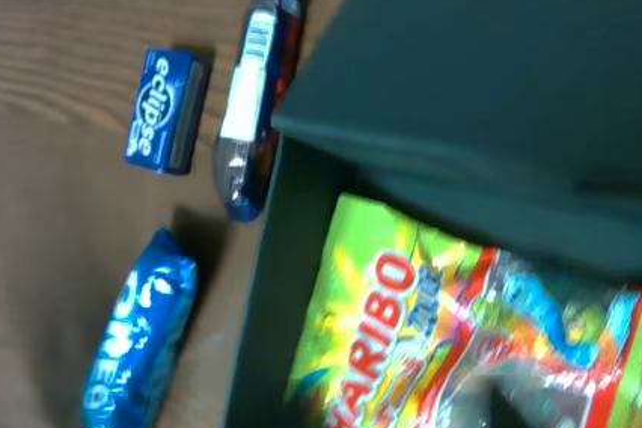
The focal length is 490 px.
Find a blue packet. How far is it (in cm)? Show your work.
Pixel: (130, 374)
Endpoints: (96, 358), (167, 384)
Span in pixels = √((167 − 96)² + (384 − 358)²) = 76 px
Real span ≈ 4.5 cm
Depth = focal length × real span ÷ span in pixels = 490 × 4.5 ÷ 76 = 29.0 cm
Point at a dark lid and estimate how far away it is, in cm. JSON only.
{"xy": [623, 85], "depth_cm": 17.3}
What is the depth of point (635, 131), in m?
0.162
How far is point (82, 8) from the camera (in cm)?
36.7
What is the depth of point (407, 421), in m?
0.238
